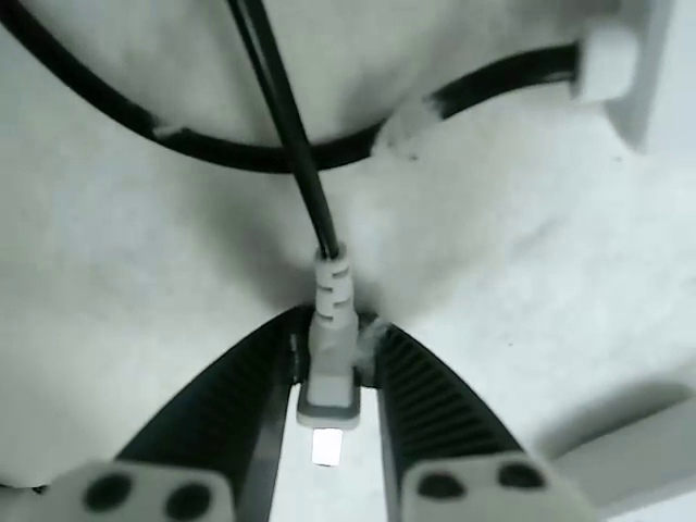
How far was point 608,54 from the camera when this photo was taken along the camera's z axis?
0.065m

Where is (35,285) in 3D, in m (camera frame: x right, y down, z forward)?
(-0.079, 0.006, 0.120)

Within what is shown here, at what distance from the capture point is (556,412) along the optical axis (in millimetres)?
120

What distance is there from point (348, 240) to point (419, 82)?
34 millimetres

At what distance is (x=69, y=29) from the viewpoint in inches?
3.28

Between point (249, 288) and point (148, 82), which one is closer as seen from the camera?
point (148, 82)

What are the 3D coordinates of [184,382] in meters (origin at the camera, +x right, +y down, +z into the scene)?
(-0.047, 0.033, 0.133)

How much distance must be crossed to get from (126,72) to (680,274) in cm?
10.8

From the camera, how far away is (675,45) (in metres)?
0.061

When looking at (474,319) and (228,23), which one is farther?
(474,319)

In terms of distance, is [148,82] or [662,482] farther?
[662,482]

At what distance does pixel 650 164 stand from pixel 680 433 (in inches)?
2.83

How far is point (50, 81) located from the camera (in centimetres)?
8.9

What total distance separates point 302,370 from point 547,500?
0.195 feet

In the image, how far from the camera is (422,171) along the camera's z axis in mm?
89

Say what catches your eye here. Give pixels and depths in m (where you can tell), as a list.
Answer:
- pale two-prong plug [326, 382]: 0.109 m
- white outlet block [673, 82]

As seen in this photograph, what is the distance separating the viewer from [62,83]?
0.292 feet

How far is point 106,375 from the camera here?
13.6 centimetres
